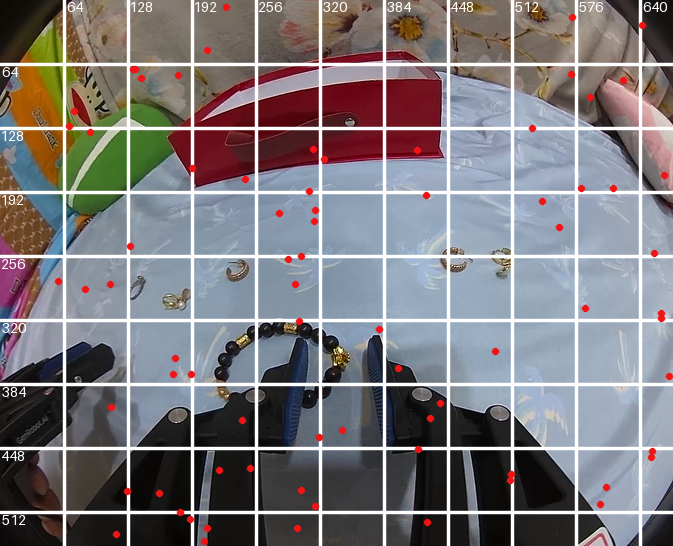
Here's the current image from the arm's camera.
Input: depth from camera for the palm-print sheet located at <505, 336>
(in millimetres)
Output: 117 mm.
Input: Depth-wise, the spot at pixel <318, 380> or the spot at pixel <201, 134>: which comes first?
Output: It's the spot at pixel <318, 380>.
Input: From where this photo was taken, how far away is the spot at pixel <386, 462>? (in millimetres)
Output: The depth is 91 mm.
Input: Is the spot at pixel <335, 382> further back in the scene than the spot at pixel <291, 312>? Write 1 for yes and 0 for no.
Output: 0
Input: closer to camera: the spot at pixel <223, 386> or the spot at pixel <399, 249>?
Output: Closer: the spot at pixel <223, 386>
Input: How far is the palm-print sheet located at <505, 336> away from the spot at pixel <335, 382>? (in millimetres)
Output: The distance is about 93 mm.
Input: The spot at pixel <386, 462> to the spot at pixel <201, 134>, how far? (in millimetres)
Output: Close to 344 mm.
